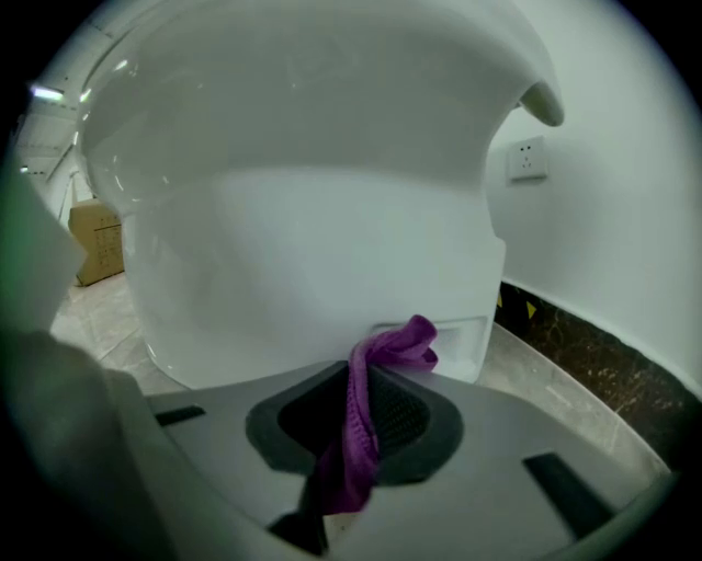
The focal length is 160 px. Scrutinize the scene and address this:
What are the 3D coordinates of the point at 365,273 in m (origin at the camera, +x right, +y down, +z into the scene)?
(0.008, -0.006, 0.147)

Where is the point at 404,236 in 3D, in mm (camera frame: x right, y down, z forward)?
(45, -41, 150)

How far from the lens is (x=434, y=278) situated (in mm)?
157

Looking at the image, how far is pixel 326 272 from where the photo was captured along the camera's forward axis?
142 millimetres

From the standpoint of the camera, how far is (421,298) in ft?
0.513

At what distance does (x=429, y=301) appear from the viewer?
15.8cm

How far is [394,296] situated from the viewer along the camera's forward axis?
0.152 meters

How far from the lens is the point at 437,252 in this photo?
0.511 ft

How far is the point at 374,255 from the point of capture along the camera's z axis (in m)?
0.147

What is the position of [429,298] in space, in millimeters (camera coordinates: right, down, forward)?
(73, 19, 157)

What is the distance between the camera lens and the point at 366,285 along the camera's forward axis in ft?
0.486

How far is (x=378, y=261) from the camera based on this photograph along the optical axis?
0.148 metres
